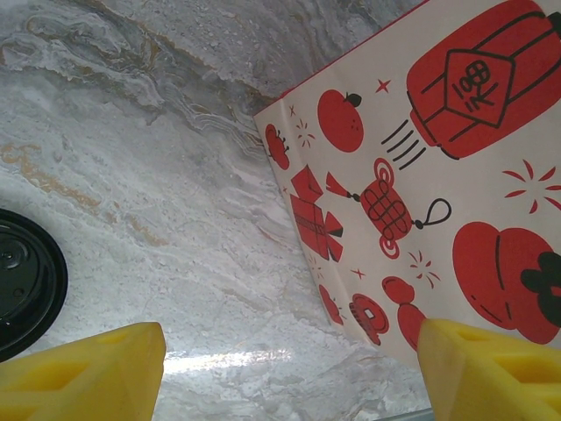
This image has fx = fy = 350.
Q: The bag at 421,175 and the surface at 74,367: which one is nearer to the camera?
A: surface at 74,367
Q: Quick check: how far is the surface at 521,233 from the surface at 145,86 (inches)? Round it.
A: 10
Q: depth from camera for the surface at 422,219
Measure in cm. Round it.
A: 19
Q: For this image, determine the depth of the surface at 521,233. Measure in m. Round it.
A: 0.15
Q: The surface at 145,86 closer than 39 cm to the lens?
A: yes
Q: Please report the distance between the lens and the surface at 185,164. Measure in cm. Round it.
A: 27
